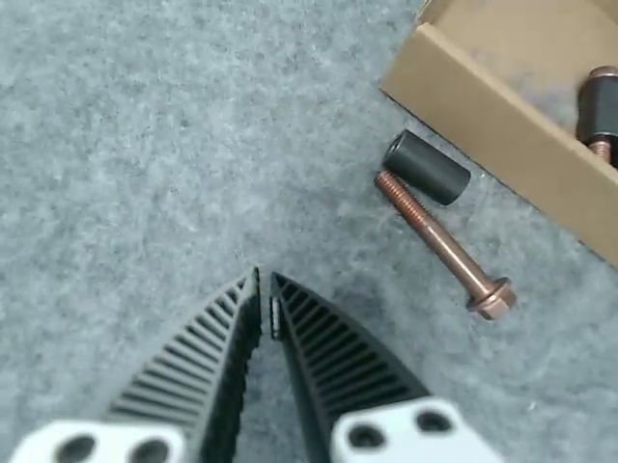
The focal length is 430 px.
Tell me: point (454, 160) or point (103, 323), which is nearer the camera? point (103, 323)
Estimate the distance between the camera and point (283, 35). Measure in m. 0.191
Range to point (107, 356)? Measure in m. 0.141
How far does the camera sit from point (207, 142)? Measure in m. 0.170
Point (143, 19) and point (442, 393): which of them is farther from the lens? point (143, 19)
